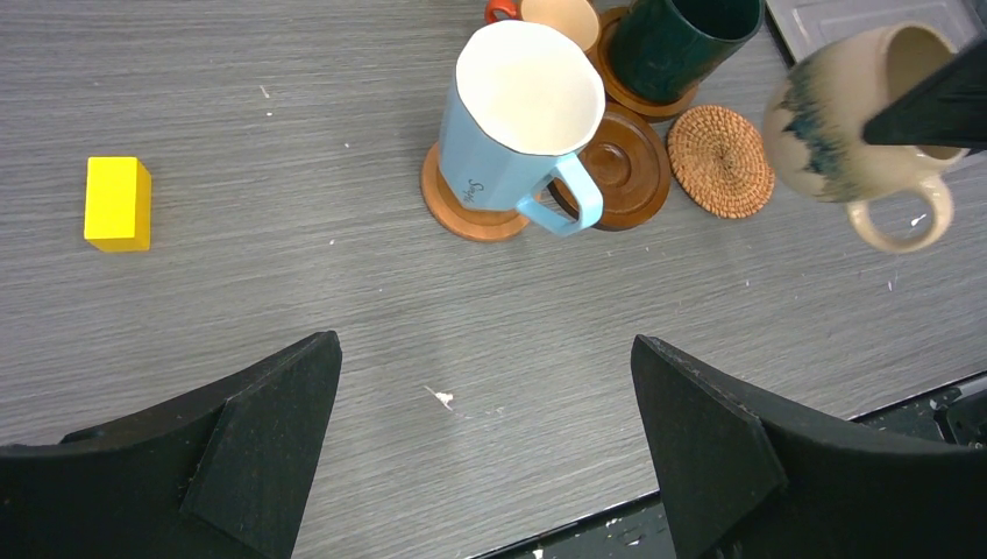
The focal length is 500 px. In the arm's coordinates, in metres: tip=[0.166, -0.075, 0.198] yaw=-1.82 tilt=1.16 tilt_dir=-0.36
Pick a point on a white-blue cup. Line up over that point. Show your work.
White-blue cup: at (525, 101)
Going straight down, the gripper lands at: (412, 386)
Offset right in the image ≈ 0.040 m
Offset up in the image ≈ 0.139 m
Image right, in the arm's axes = (cos(yaw), sin(yaw)) = (cos(-1.82), sin(-1.82)) = (-0.247, -0.969)
Image up, in the arm's axes = (-sin(yaw), cos(yaw)) = (0.969, -0.247)
Move = offset right * image right + offset up * image up = 0.040 * (-0.247, -0.969) + 0.139 * (0.969, -0.247) = (0.125, -0.073) m
New position = tip + move = (0.166, -0.075) + (0.125, -0.073) = (0.291, -0.148) m
Distance to move = sqrt(0.125^2 + (-0.073)^2) = 0.145 m
Lined up to begin with (within 0.02 m)? 0.145 >= 0.02, so no
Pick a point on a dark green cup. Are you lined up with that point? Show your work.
Dark green cup: at (676, 35)
Going straight down, the gripper lands at: (412, 386)
Offset right in the image ≈ 0.167 m
Offset up in the image ≈ 0.242 m
Image right, in the arm's axes = (cos(yaw), sin(yaw)) = (cos(-1.82), sin(-1.82)) = (-0.247, -0.969)
Image up, in the arm's axes = (-sin(yaw), cos(yaw)) = (0.969, -0.247)
Move = offset right * image right + offset up * image up = 0.167 * (-0.247, -0.969) + 0.242 * (0.969, -0.247) = (0.193, -0.222) m
New position = tip + move = (0.166, -0.075) + (0.193, -0.222) = (0.359, -0.297) m
Distance to move = sqrt(0.193^2 + (-0.222)^2) = 0.294 m
Lined up (within 0.02 m)? 0.294 >= 0.02, so no
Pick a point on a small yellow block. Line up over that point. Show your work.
Small yellow block: at (118, 179)
Going straight down, the gripper lands at: (412, 386)
Offset right in the image ≈ -0.178 m
Offset up in the image ≈ 0.113 m
Image right, in the arm's axes = (cos(yaw), sin(yaw)) = (cos(-1.82), sin(-1.82)) = (-0.247, -0.969)
Image up, in the arm's axes = (-sin(yaw), cos(yaw)) = (0.969, -0.247)
Move = offset right * image right + offset up * image up = -0.178 * (-0.247, -0.969) + 0.113 * (0.969, -0.247) = (0.153, 0.145) m
New position = tip + move = (0.166, -0.075) + (0.153, 0.145) = (0.319, 0.070) m
Distance to move = sqrt(0.153^2 + 0.145^2) = 0.211 m
Lined up to begin with (within 0.02 m)? 0.211 >= 0.02, so no
